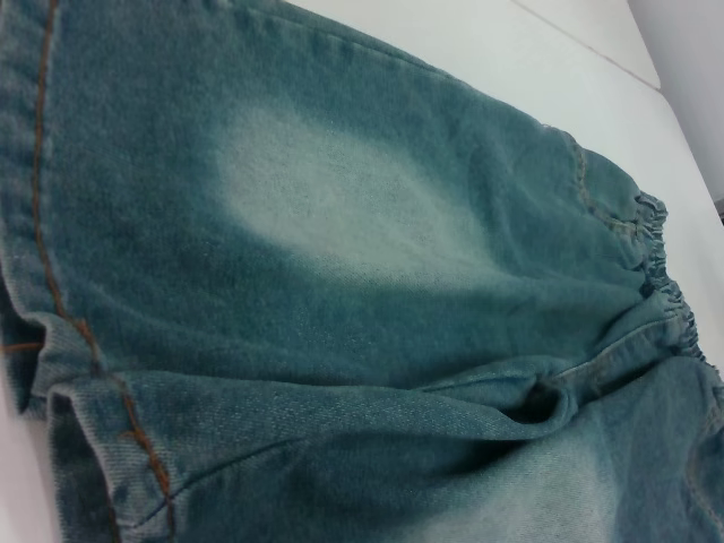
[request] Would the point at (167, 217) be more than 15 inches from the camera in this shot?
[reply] no
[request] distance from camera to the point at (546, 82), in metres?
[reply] About 0.575 metres.
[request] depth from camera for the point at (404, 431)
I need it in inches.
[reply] It's 9.1 inches away.
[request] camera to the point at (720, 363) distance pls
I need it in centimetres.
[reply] It's about 62.0 centimetres away.
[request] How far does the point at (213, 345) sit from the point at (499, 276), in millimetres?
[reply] Best guess: 186 millimetres.
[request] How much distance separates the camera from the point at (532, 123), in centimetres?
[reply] Somewhere near 45.6 centimetres.
